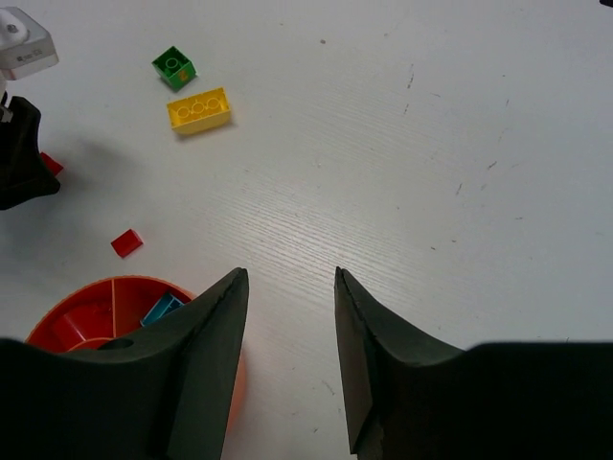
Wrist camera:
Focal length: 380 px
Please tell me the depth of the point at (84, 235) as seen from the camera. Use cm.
The camera is 37.5cm from the point at (84, 235).
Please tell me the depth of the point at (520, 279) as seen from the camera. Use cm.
The camera is 34.8cm from the point at (520, 279).
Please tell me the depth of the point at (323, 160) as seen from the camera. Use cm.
The camera is 38.9cm from the point at (323, 160).
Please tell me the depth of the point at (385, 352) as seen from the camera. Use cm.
The camera is 7.0cm from the point at (385, 352).
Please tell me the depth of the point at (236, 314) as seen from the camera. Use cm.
The camera is 12.3cm from the point at (236, 314).
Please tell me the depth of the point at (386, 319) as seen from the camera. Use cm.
The camera is 9.4cm from the point at (386, 319).
